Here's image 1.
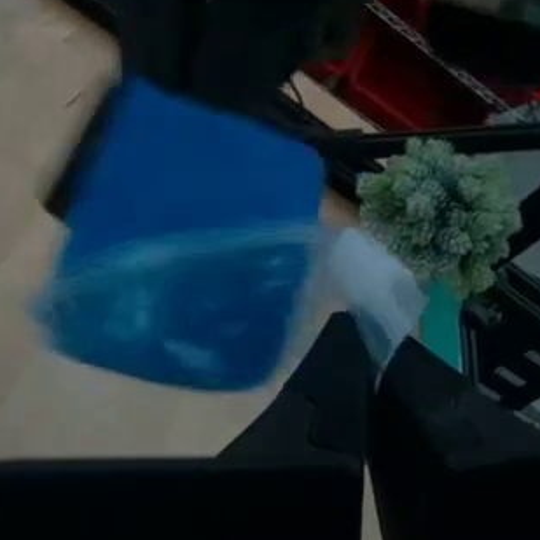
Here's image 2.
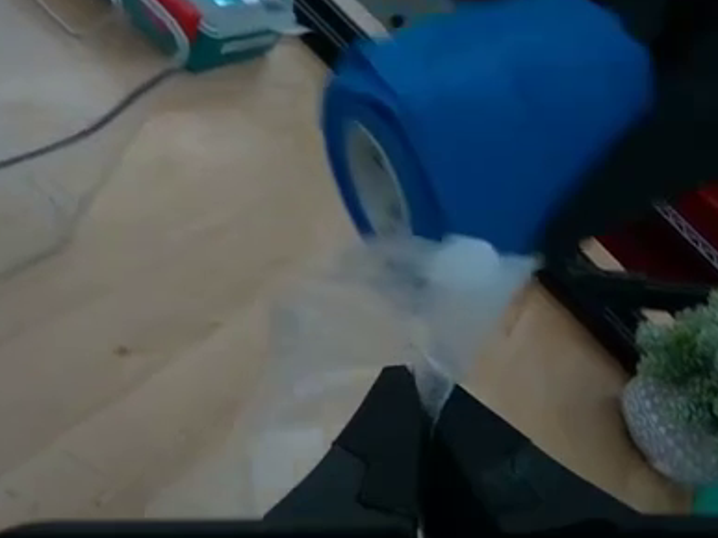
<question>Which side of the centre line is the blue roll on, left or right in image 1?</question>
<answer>left</answer>
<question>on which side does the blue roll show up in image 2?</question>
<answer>right</answer>
